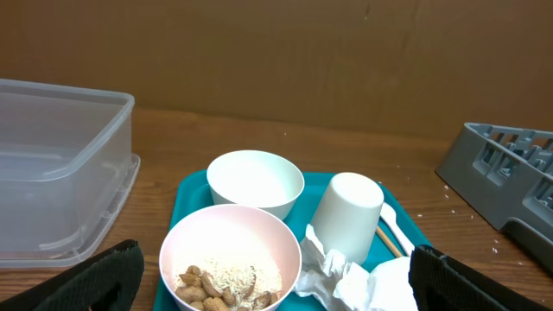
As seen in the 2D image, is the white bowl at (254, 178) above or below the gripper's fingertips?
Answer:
above
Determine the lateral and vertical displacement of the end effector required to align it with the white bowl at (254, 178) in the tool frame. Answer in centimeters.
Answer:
left by 3.1 centimeters; down by 12.5 centimeters
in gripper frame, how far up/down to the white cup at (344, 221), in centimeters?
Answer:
down by 10.9 centimeters
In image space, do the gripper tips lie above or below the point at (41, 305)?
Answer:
above
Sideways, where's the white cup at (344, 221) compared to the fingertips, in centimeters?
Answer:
right by 6.7 centimeters
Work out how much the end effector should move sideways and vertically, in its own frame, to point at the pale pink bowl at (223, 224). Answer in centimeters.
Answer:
left by 5.4 centimeters; down by 11.5 centimeters
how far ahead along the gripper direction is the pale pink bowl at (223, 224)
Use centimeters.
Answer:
15.4 centimeters
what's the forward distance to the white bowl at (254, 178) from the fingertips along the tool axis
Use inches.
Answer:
10.4 inches
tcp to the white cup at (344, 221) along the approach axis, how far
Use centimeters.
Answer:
15.1 centimeters
